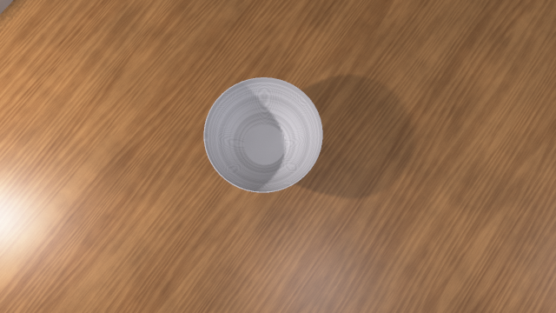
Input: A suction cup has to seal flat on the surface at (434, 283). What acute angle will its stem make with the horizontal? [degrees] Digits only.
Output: 90
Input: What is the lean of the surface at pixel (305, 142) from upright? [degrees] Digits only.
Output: 40
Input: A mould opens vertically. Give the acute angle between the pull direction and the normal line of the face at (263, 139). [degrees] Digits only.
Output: 0
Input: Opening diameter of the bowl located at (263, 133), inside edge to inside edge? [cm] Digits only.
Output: 12.9
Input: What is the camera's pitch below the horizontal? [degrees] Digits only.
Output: 78
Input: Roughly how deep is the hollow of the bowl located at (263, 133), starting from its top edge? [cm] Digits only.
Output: 5.1
